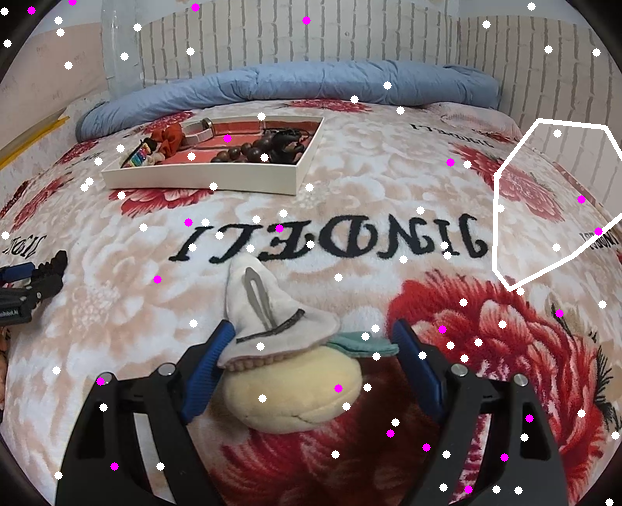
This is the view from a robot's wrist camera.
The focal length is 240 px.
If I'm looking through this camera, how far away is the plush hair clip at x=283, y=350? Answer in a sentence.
The plush hair clip at x=283, y=350 sits about 8.3 centimetres away.
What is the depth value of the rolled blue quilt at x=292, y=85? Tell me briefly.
Somewhere near 70.0 centimetres.
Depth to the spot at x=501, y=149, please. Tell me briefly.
Approximately 49.3 centimetres.
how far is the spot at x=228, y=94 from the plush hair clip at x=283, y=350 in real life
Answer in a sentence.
It's about 94.4 centimetres.
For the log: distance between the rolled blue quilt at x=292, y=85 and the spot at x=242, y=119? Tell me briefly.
About 44.9 centimetres apart.
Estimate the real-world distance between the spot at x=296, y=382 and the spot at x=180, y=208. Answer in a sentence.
It comes to 22.9 centimetres.
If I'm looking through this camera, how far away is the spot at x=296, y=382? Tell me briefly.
Close to 7.6 centimetres.
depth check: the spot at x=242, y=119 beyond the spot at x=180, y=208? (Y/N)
Y.
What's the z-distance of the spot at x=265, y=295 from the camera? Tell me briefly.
About 13.3 centimetres from the camera.
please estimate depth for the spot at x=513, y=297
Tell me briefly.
Roughly 13.9 centimetres from the viewpoint.
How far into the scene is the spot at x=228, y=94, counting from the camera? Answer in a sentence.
I'd say 71.1 centimetres.
